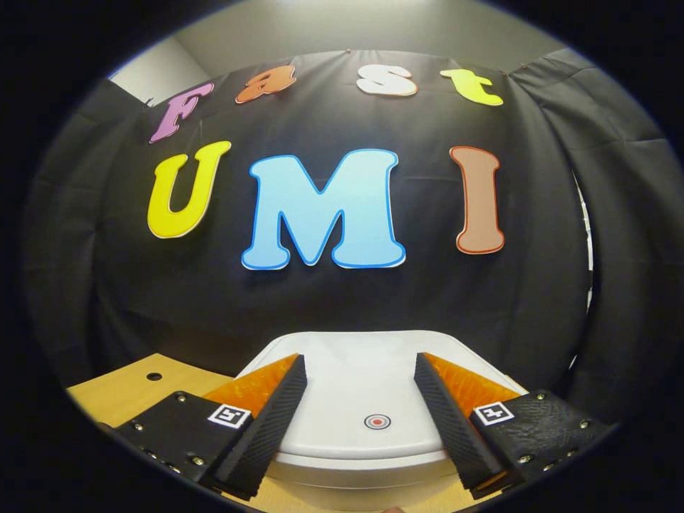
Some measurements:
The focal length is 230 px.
[INFO] pixel (516,162) distance to camera: 43.3 cm
[INFO] depth reading for pixel (173,219): 46.5 cm
[INFO] pixel (227,206) depth (from camera): 47.6 cm
[INFO] pixel (173,219) to pixel (504,349) dist: 98.6 cm
[INFO] lens-to-pixel (504,349) distance: 46.2 cm
[INFO] pixel (282,309) z-depth: 46.6 cm
[INFO] pixel (313,182) range from camera: 45.2 cm
[INFO] distance from camera to pixel (471,161): 43.4 cm
